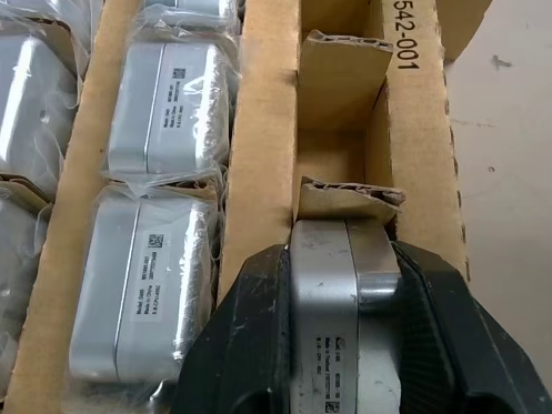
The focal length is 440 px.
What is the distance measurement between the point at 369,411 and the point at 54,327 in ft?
0.22

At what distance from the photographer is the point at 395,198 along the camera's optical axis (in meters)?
0.10

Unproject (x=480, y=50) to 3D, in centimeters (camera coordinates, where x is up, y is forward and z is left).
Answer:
(6.3, 17.4, -8.2)

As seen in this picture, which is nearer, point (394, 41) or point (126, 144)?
point (126, 144)

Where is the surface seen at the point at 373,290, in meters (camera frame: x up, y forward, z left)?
(-0.015, 0.080, -0.018)

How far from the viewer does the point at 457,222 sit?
0.10 m

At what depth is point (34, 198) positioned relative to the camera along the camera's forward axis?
0.345 feet

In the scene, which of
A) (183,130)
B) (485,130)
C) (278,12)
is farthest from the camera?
(485,130)

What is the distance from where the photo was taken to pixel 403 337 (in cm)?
8.0

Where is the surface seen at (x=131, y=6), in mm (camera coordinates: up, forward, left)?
(59, 133, 42)

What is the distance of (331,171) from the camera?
14.1 centimetres

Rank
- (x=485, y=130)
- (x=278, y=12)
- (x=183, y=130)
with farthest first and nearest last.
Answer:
(x=485, y=130), (x=278, y=12), (x=183, y=130)

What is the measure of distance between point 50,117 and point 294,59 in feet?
0.21

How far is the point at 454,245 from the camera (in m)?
0.10

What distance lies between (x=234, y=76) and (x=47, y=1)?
0.173ft

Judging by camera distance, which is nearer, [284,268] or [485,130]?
[284,268]

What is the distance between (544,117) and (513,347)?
0.428 ft

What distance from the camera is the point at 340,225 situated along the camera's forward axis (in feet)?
0.33

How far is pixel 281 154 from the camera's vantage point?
0.353 ft

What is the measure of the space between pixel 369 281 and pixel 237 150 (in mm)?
47

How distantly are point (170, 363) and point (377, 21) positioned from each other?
0.12 m

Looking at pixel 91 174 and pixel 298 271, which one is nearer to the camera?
pixel 298 271

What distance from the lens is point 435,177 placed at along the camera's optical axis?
0.11 metres
